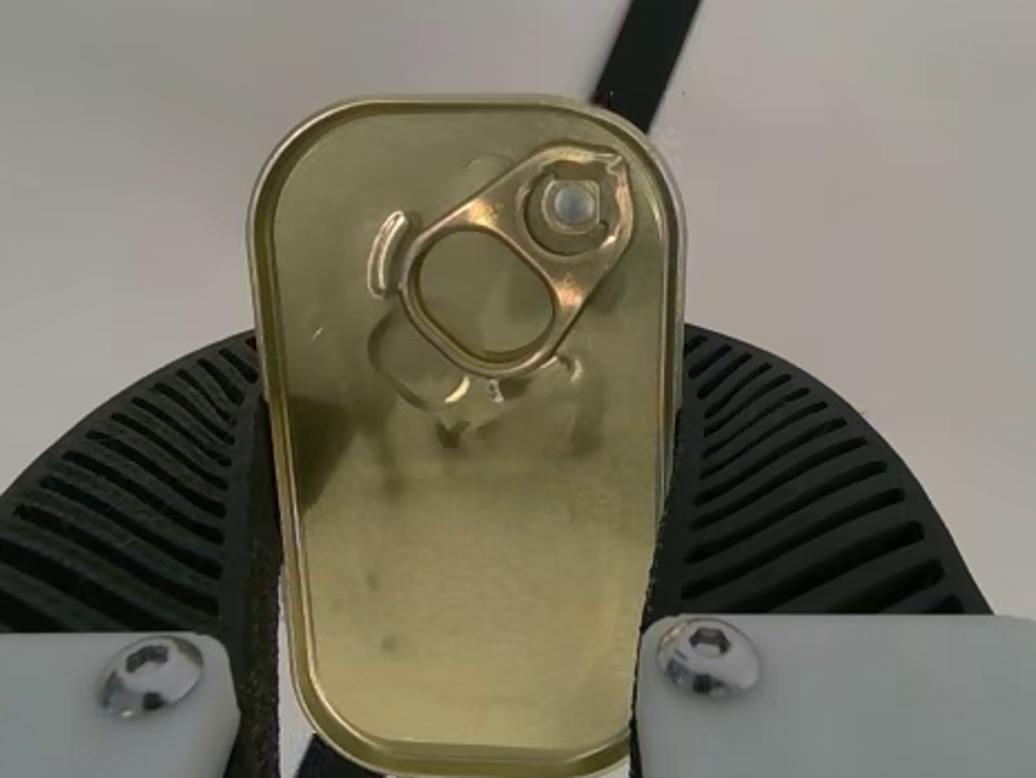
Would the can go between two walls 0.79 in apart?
nope
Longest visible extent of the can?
3.3 in
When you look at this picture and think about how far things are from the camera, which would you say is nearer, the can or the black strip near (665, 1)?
the can
